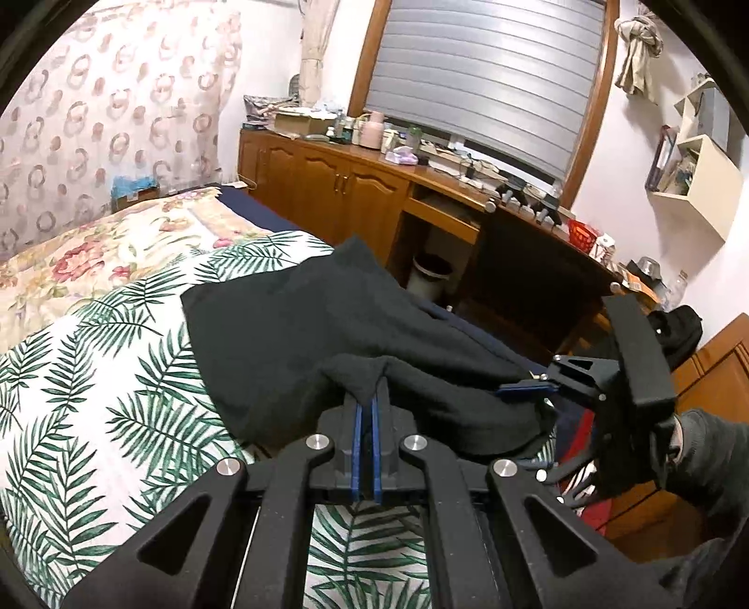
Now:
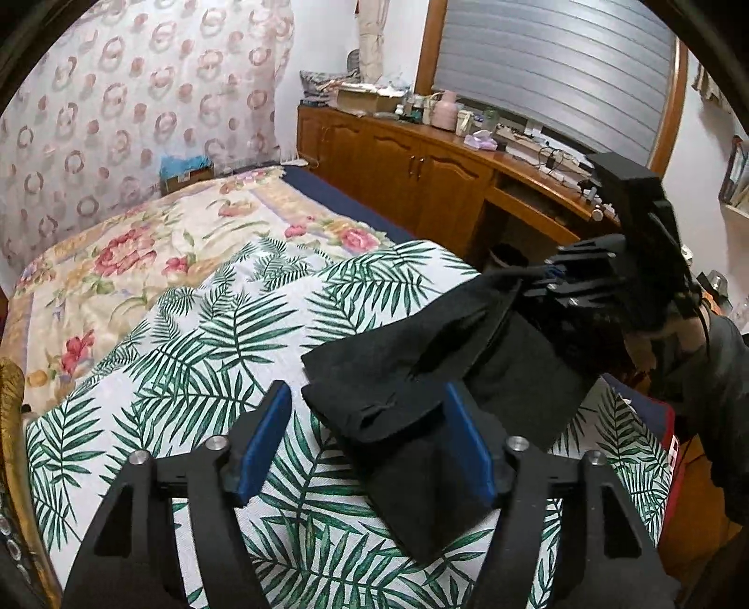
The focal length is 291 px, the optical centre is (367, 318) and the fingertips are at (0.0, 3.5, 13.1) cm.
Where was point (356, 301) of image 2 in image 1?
[227, 268]
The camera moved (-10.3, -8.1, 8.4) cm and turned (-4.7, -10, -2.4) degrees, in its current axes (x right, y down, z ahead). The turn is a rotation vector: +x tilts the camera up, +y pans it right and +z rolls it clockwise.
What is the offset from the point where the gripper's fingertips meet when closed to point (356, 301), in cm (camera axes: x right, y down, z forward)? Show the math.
In image 1: (227, 268)
Lens distortion: too large to triangulate
Estimated depth ≈ 26.8 cm
Right of the camera = (x - centre x) × depth / focal length = (356 - 367) × 26.8 / 291 = -1.0 cm
Down from the camera = (y - centre y) × depth / focal length = (301 - 318) × 26.8 / 291 = -1.6 cm
From the fingertips = (right, down, depth) - fingertips = (-1.0, -1.6, 26.8) - (0.0, 3.5, 13.1) = (-1.0, -5.1, 13.7) cm
Would the fingertips close on that exact spot? no
